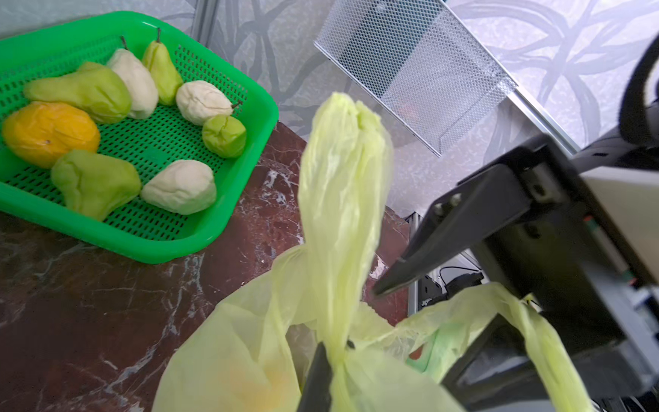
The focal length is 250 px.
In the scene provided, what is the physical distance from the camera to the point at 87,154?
279 mm

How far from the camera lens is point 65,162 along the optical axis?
26.8 cm

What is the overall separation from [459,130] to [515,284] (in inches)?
19.69

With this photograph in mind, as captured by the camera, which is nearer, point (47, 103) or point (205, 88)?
point (47, 103)

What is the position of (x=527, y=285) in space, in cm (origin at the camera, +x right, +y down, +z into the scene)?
(11.3, 4.2, 13.9)

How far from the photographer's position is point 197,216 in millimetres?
368

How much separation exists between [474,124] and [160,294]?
64.4 cm

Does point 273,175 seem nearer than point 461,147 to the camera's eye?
Yes

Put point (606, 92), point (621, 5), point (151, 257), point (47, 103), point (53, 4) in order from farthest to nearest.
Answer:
point (606, 92)
point (621, 5)
point (53, 4)
point (47, 103)
point (151, 257)

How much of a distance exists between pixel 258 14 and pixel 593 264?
0.721 meters

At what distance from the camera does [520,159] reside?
116mm

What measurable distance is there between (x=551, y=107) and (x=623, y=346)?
2.082 ft

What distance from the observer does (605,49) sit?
472mm

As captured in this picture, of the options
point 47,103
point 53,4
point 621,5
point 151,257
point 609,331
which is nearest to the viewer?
point 609,331

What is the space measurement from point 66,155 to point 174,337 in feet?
0.705

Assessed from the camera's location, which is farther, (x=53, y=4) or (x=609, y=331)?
(x=53, y=4)

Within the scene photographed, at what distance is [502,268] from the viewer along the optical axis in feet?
0.471

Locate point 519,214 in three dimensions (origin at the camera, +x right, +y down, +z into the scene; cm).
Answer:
(8.2, 0.3, 10.6)

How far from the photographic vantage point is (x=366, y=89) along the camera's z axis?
0.516 metres

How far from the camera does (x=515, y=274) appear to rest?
142 mm

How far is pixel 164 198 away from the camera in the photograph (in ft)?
1.075

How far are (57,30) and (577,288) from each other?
53.1 centimetres

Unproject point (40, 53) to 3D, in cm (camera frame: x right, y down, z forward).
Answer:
(-32.2, -15.9, 29.4)
